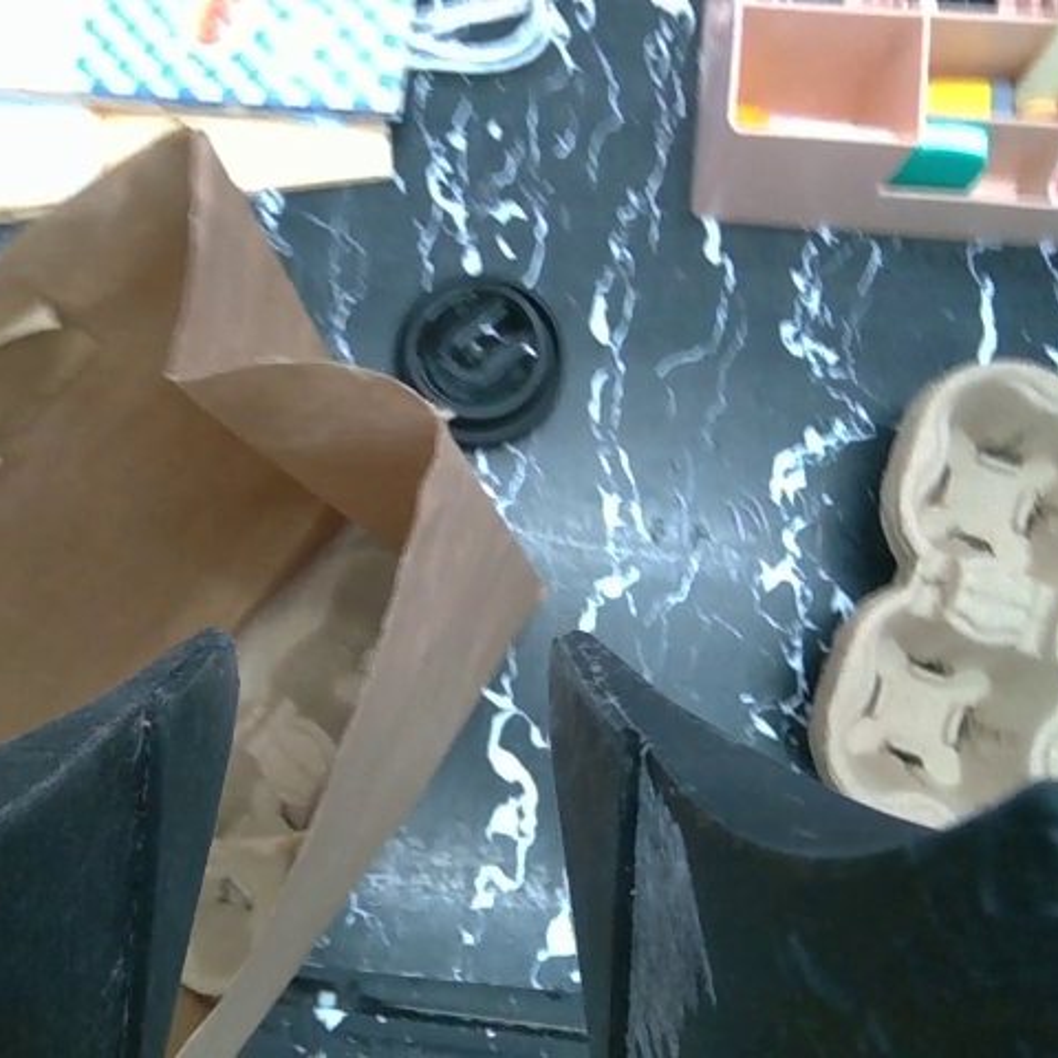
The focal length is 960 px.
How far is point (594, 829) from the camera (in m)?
0.108
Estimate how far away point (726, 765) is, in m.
0.091
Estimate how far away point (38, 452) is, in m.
0.266
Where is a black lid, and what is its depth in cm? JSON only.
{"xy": [477, 347], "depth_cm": 48.2}
